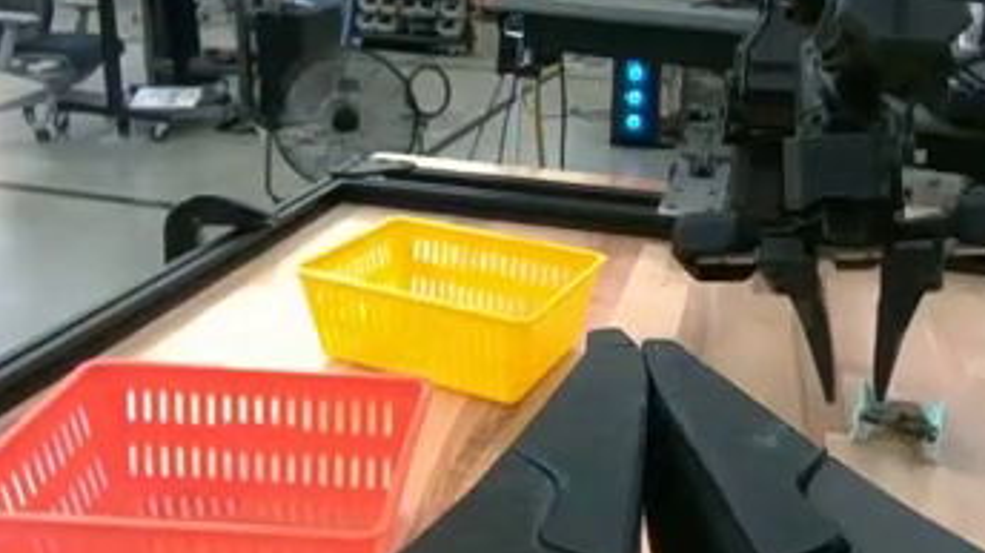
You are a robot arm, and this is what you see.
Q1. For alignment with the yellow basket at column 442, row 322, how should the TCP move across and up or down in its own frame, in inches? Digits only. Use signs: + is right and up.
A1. (-2.9, -7.0)

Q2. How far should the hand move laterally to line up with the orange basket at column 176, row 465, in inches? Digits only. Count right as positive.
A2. -7.2

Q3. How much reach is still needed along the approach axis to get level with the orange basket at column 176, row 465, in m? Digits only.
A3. 0.258

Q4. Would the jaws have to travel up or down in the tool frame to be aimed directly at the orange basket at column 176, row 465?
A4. down

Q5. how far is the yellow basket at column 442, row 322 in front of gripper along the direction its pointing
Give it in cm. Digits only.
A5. 37.2

